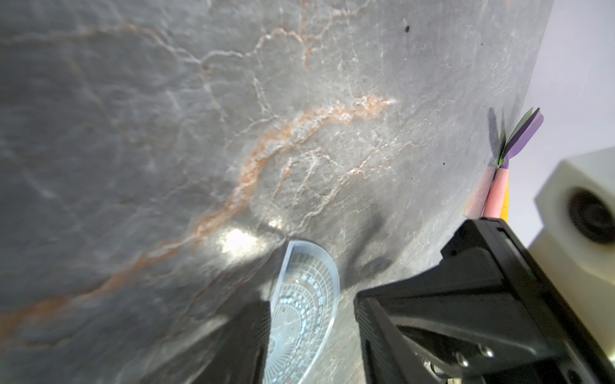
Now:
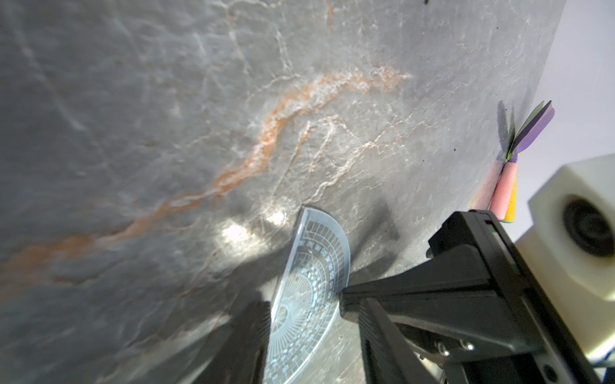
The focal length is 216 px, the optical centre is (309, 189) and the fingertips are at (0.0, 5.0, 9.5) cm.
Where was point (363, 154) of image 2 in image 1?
[348, 181]
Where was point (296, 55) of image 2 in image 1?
[274, 97]
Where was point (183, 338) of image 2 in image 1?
[168, 380]
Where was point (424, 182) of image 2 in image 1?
[413, 198]
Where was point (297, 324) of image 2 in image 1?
[286, 352]
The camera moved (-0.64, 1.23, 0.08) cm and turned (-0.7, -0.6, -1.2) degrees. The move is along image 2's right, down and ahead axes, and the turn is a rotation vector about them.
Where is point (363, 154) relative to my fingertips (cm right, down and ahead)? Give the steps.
In image 1: (348, 181)
Lens distortion: small
Without the rotation = (348, 181) rotated by (0.7, 0.6, 1.2) degrees = (351, 179)
Shift in y = 179 - 154 = 25 px
Pixels from centre = 179 - 189 = -10 px
Depth = (focal length * move down - pixels from centre * move ahead) / shift = (216 * 1.23 - (-10) * 0.08) / 25 = (265.68 - (-0.8)) / 25 = 266.48 / 25 = 10.7 cm
Right of the camera = (x - centre x) * depth / focal length = (363 - 309) * 10.7 / 216 = 2.7 cm
Down from the camera = (y - centre y) * depth / focal length = (154 - 189) * 10.7 / 216 = -1.7 cm
Offset = (right, down, depth) - fingertips = (2.7, -1.7, 10.7) - (0.0, 5.0, 9.5) = (2.7, -6.7, 1.2) cm
Would the fingertips close on that exact spot? no
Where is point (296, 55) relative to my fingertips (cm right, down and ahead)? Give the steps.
In image 1: (274, 97)
Lens distortion: small
Without the rotation = (274, 97) rotated by (0.7, 0.6, 1.2) degrees = (278, 93)
Shift in y = 93 - 55 = 38 px
Pixels from centre = 93 - 189 = -96 px
Depth = (focal length * move down - pixels from centre * move ahead) / shift = (216 * 1.23 - (-96) * 0.08) / 38 = (265.68 - (-7.68)) / 38 = 273.36 / 38 = 7.2 cm
Right of the camera: about -0.4 cm
Down from the camera: about -4.2 cm
Offset = (right, down, depth) - fingertips = (-0.4, -4.2, 7.2) - (0.0, 5.0, 9.5) = (-0.4, -9.2, -2.3) cm
Would the fingertips close on that exact spot? no
